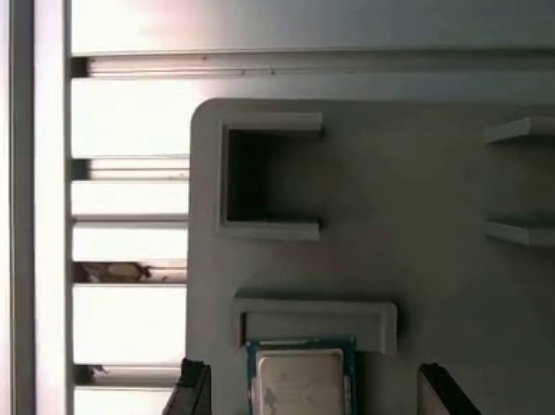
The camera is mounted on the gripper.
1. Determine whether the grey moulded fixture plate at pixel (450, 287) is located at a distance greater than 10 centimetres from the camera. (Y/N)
Y
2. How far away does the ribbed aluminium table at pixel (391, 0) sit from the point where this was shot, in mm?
approx. 209 millimetres
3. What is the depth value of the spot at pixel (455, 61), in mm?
approx. 210 millimetres
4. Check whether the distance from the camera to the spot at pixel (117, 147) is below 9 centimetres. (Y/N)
N
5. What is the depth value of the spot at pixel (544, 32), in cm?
approx. 20.7 centimetres
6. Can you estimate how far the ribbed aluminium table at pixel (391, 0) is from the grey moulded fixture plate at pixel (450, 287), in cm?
approx. 10.9 centimetres
